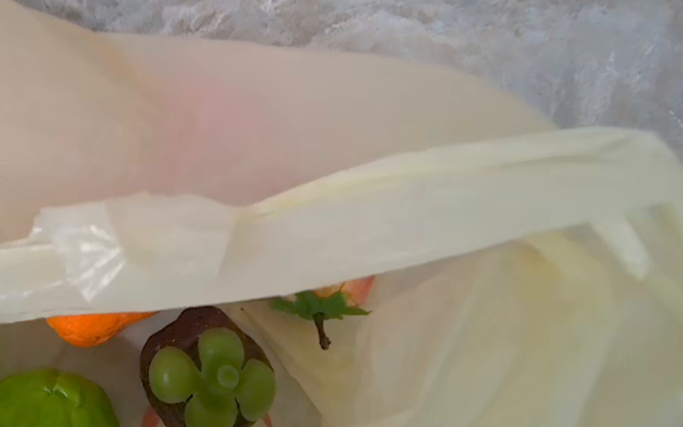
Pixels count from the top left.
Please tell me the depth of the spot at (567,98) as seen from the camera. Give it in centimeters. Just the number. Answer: 38.0
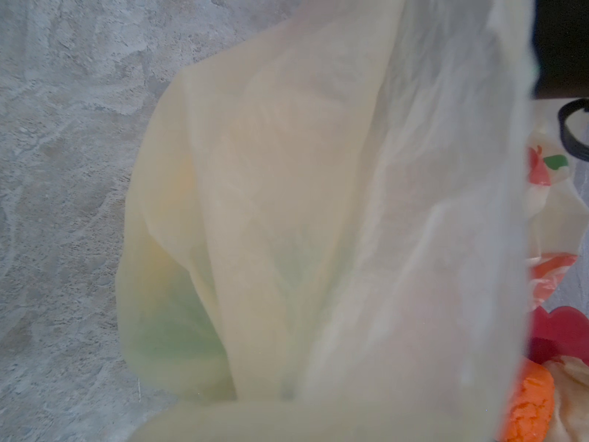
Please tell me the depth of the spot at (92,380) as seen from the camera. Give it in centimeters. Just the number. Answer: 12.6
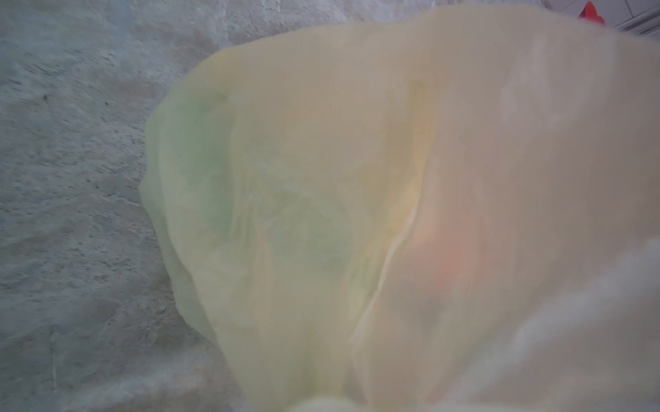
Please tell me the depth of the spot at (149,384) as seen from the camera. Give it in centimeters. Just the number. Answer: 11.1
